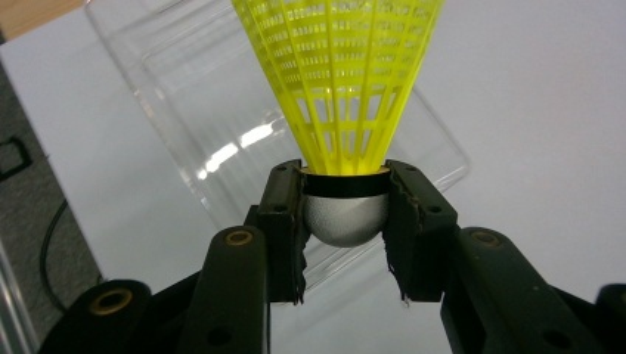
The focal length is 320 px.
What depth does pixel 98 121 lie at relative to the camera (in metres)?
0.288

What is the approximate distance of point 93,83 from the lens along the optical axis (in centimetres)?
29.4

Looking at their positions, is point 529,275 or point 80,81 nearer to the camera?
point 529,275

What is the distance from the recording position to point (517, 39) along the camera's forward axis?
0.307 meters

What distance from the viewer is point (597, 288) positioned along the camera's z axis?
0.877 ft

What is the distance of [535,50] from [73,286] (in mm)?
1149

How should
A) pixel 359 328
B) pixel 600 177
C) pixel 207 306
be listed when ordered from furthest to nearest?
pixel 600 177 → pixel 359 328 → pixel 207 306

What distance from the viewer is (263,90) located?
0.962ft

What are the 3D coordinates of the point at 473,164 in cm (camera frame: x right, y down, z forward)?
(14.3, -1.2, 28.5)

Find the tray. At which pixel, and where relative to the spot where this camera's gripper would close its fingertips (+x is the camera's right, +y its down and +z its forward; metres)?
(222,139), offset (-0.090, -0.041, 0.172)

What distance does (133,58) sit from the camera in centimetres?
29.7

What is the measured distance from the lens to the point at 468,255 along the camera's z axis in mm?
66

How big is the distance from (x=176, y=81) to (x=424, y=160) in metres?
0.236

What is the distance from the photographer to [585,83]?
0.985 feet

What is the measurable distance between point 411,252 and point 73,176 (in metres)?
0.312

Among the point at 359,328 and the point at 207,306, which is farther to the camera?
the point at 359,328

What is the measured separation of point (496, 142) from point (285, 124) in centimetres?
19.2

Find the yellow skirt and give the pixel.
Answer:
[340,73]

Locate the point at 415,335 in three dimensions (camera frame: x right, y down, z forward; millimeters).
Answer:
(83, 129, 259)
